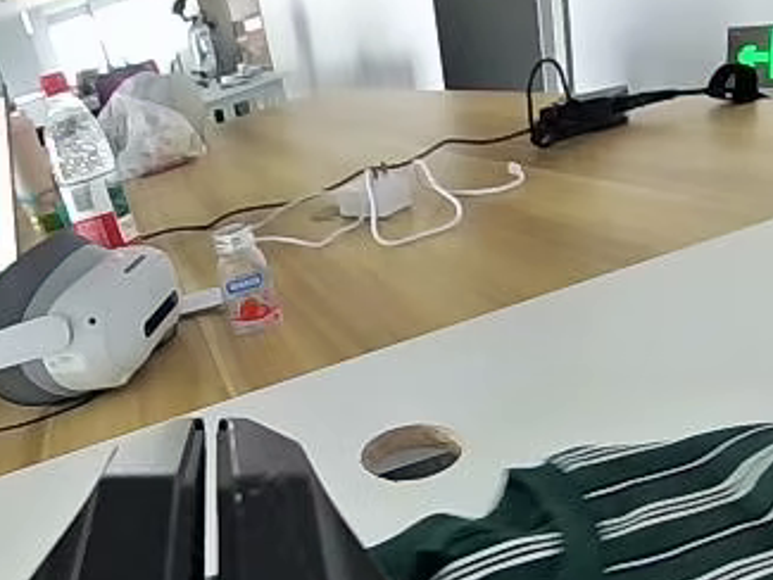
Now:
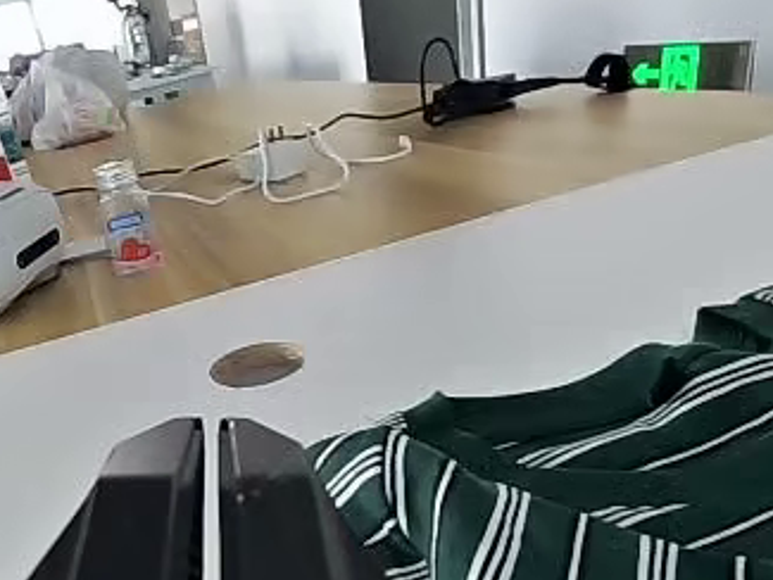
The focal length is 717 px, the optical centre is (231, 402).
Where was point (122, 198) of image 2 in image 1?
[241, 261]
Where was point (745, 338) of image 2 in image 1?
moved
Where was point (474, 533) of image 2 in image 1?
moved
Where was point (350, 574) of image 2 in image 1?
on the gripper
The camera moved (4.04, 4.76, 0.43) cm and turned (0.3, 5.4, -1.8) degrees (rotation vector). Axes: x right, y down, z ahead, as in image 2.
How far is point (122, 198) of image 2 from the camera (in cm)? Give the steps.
In image 1: (241, 261)
Lens distortion: small
With the camera's turn undone = (241, 261) rotated by (-0.3, -5.4, 1.8) degrees = (178, 264)
Shift in y = 264 - 198 = 66 px
Pixels from centre = 264 - 402 = -138 px
Depth = (focal length * move down - pixels from centre * move ahead) / shift = (717 * 4.76 - (-138) * 0.43) / 66 = (3412.92 - (-59.34)) / 66 = 3472.26 / 66 = 52.6 cm
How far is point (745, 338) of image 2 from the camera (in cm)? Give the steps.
In image 1: it moved, so can't triangulate
Depth by eye: about 28.0 cm
